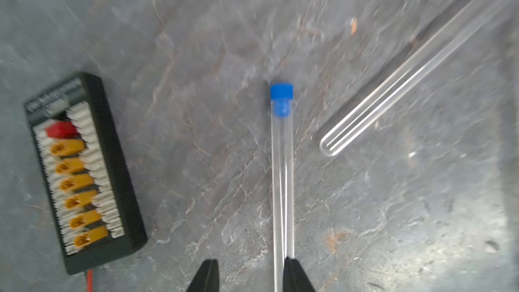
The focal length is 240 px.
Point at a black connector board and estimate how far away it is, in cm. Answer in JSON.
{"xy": [98, 220], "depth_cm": 19.1}
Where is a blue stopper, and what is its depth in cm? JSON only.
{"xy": [282, 89], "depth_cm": 16.7}
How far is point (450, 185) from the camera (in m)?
0.154
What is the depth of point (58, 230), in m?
0.198
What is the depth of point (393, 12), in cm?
16.3
